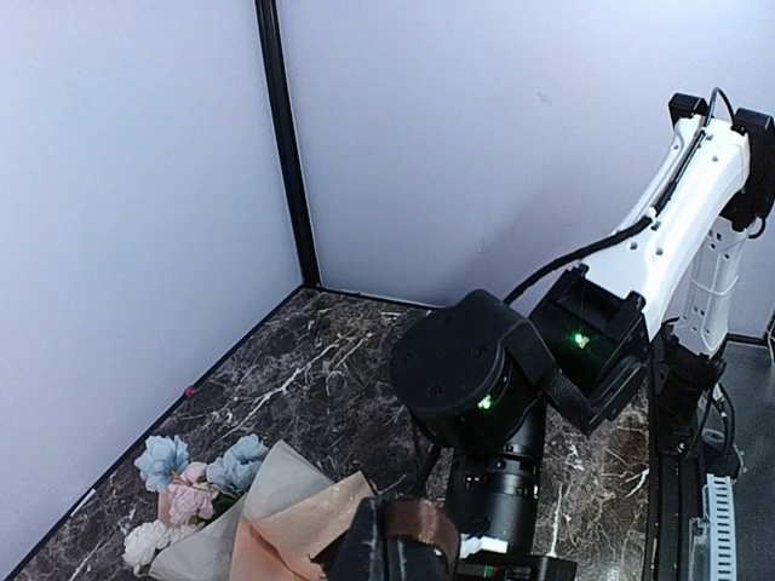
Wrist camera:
Q: lateral offset of the blue flower at x=162, y=460 from the end effector's fingertips. No need to be exact.
Answer:
left: 9 inches
Estimate how much forward motion is left before the fingertips come level with the blue flower at x=162, y=460. No need to be exact.
Answer:
approximately 8 inches
